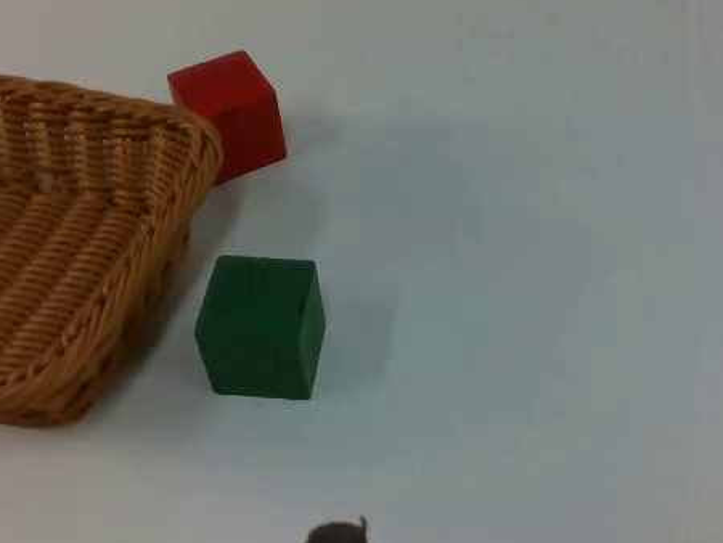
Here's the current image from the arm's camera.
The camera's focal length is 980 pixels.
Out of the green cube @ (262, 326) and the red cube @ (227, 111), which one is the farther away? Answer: red cube
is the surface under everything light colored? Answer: yes, it's pale
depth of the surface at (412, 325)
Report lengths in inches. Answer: 19.8
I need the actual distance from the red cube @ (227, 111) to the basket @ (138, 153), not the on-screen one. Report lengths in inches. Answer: 2.1
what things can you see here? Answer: a brown wicker basket, a red cube, a green cube and a bit of something dark at the bottom edge.
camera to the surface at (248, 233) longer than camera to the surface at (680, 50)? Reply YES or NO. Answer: NO.
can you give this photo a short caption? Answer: two colored blocks sit beside a woven basket on a pale surface.
